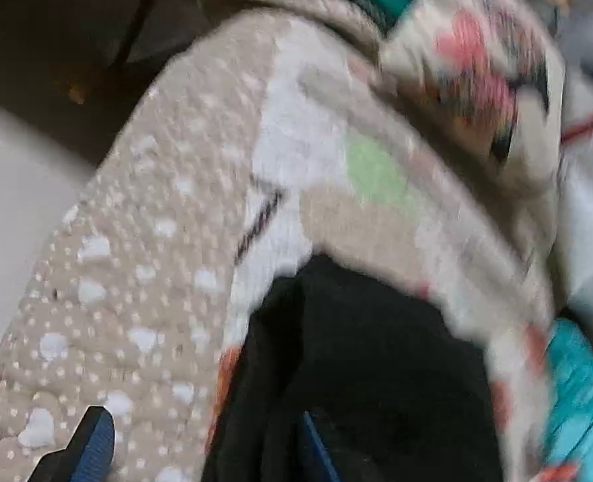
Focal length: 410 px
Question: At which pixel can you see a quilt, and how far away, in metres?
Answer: (142,293), 0.170 m

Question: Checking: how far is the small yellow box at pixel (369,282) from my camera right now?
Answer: The camera can't see the small yellow box from here.

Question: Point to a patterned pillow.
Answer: (473,60)

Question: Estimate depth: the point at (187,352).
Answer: The camera sees the point at (187,352) at a depth of 0.158 m.

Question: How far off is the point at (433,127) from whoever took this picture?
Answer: The point at (433,127) appears at a camera distance of 0.506 m.

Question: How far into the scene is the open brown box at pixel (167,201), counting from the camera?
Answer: I can't find the open brown box in this picture.

